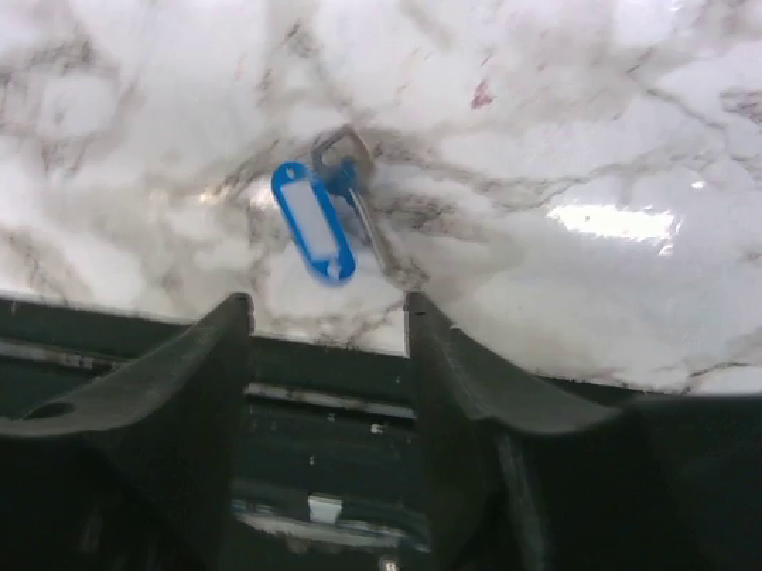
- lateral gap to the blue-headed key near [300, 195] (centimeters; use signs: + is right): -1.2
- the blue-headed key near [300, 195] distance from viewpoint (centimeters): 21.0
